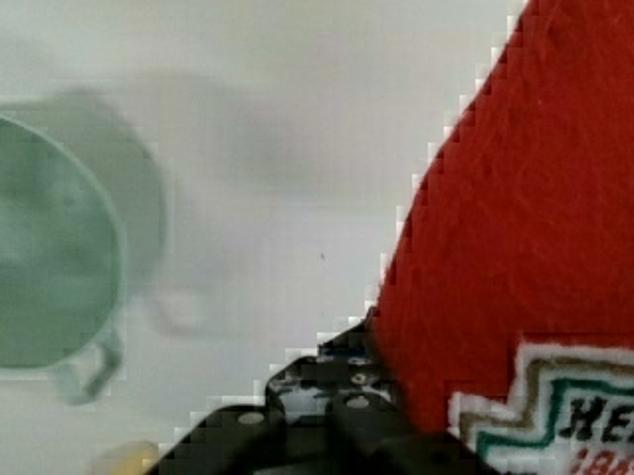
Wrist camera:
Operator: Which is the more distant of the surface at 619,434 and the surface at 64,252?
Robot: the surface at 64,252
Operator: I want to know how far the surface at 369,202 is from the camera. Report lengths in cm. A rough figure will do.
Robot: 35 cm
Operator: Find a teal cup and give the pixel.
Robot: 20,238
